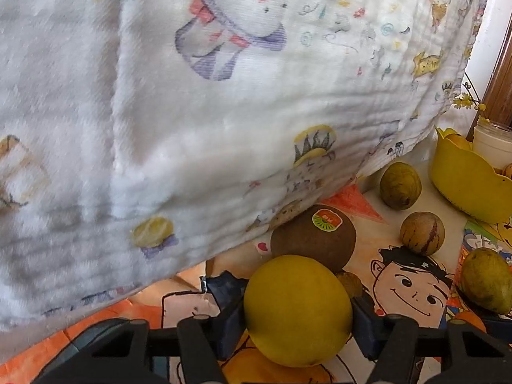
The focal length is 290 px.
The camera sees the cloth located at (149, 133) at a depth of 6.6cm.
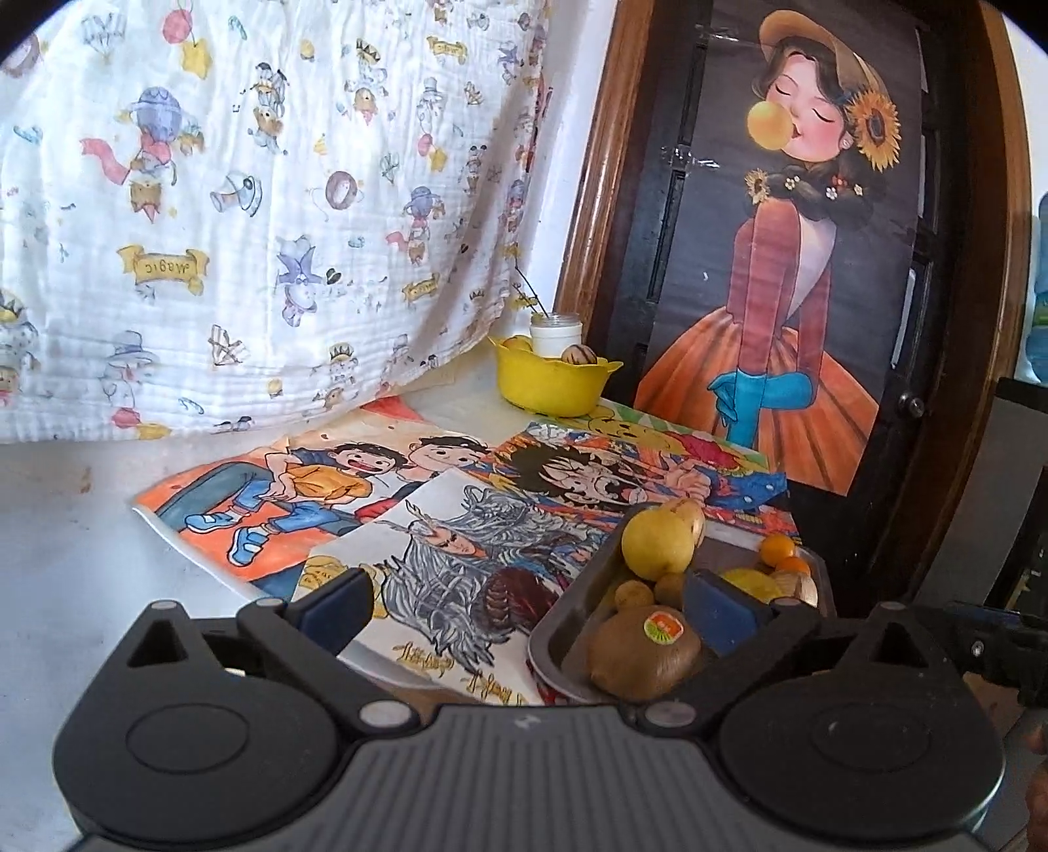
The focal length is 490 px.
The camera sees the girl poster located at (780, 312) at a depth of 96.3cm.
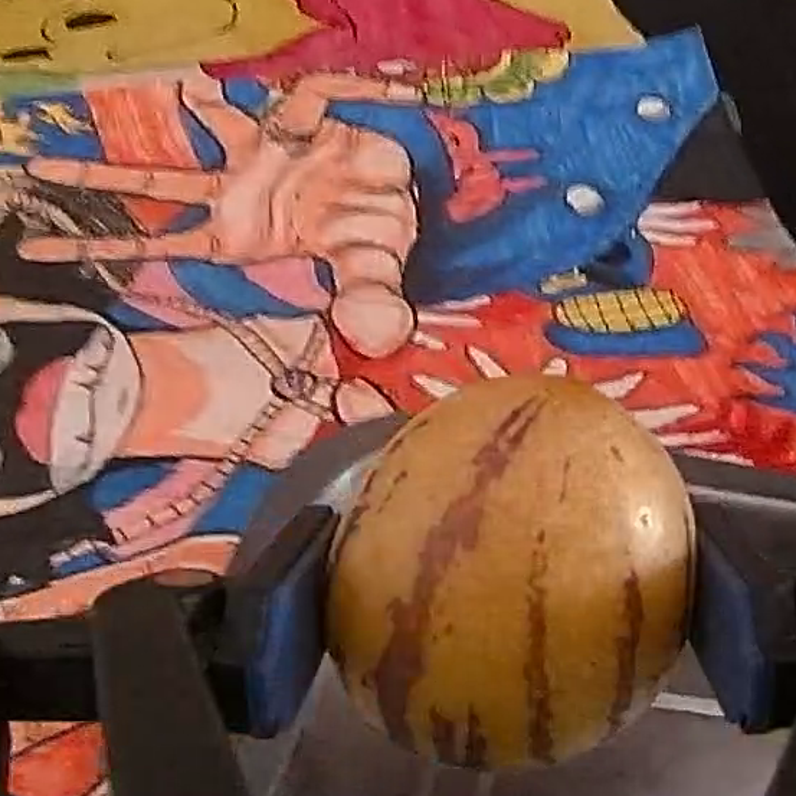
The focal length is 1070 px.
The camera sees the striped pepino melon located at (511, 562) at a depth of 11.9cm.
